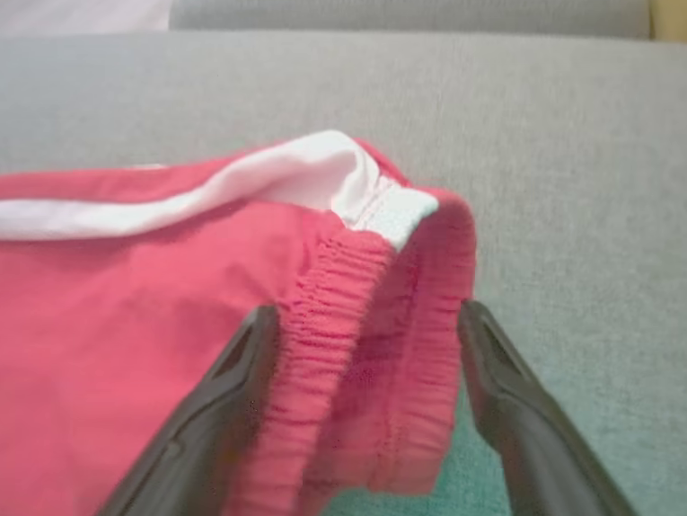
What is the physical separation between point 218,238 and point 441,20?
16.62 inches

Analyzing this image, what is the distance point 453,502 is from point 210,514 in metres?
0.087

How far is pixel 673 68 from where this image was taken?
261 millimetres

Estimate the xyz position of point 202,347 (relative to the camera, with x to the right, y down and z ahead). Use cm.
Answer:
(-4.3, 2.8, 13.6)

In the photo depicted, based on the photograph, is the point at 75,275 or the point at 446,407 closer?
the point at 446,407

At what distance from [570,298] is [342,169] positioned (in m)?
0.098

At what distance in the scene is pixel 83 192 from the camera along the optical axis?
19.2cm

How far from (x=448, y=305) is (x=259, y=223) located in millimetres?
66

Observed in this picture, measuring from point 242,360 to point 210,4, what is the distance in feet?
1.835

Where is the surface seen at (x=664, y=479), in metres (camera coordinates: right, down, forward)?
(0.097, 0.067, 0.123)

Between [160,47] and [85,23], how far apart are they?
1.346 m

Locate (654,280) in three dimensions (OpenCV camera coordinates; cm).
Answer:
(11.9, 0.8, 16.3)

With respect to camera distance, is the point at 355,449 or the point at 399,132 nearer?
the point at 355,449

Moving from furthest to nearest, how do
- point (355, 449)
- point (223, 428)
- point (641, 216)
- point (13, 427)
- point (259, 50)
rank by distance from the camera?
point (259, 50), point (641, 216), point (13, 427), point (355, 449), point (223, 428)

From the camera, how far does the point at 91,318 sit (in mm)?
164

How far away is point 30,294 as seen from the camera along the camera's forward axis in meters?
0.182

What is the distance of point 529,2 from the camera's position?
0.445 metres

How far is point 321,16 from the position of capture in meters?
0.499

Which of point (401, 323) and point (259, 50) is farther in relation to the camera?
point (259, 50)

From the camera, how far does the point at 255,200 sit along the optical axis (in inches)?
6.29

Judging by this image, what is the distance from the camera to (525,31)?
454mm

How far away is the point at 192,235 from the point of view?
168 mm

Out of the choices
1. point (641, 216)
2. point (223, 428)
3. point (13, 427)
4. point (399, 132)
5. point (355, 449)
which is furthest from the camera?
point (399, 132)
